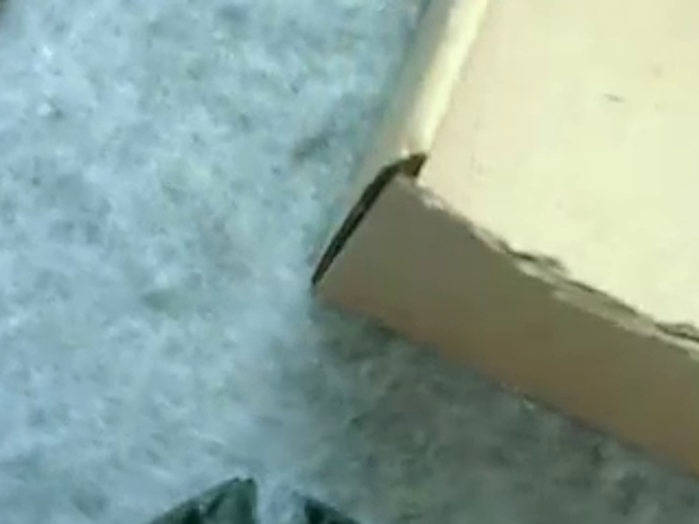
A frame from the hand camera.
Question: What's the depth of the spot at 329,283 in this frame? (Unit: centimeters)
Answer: 15.9

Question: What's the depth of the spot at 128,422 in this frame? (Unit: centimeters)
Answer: 15.1

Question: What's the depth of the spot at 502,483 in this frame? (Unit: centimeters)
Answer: 16.3

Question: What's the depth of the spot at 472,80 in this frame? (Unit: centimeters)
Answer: 18.7

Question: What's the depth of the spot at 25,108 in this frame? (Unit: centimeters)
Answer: 16.3

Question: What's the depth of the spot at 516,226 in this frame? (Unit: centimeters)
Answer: 17.9

